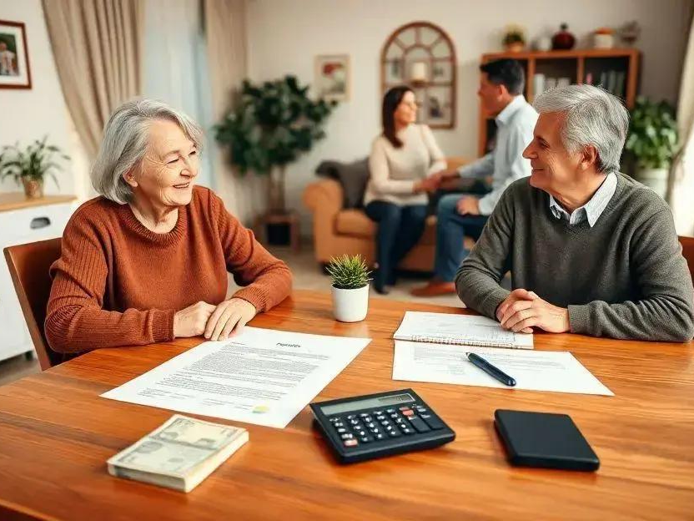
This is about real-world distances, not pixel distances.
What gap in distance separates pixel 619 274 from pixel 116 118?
3.99 feet

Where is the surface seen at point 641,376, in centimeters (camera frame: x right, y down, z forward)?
(48, 19, 98)

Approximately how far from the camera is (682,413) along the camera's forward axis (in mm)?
851

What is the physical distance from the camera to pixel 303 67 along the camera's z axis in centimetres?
557

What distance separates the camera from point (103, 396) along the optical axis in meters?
0.94

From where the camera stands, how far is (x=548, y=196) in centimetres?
148

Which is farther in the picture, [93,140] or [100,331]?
[93,140]

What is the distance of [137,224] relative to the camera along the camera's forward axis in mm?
1444

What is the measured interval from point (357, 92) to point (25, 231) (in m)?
3.33

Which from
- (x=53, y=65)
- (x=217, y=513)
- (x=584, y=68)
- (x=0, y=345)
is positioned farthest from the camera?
(x=584, y=68)

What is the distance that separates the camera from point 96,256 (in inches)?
52.9

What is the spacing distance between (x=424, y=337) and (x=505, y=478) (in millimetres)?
466

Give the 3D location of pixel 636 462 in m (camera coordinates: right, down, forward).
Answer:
(0.35, 0.24, 0.73)

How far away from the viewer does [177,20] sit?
473cm

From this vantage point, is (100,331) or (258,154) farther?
(258,154)

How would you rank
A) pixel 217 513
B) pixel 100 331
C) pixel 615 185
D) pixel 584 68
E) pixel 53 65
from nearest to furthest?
1. pixel 217 513
2. pixel 100 331
3. pixel 615 185
4. pixel 53 65
5. pixel 584 68

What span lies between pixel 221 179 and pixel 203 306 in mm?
4143

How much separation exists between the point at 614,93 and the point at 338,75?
2.33 metres

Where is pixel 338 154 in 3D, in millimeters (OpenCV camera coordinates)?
(-81, -992, 5623)

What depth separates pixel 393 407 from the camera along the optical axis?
836mm

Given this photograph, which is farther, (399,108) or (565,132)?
(399,108)

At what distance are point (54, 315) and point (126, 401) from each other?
0.41m

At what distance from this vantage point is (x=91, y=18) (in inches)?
144
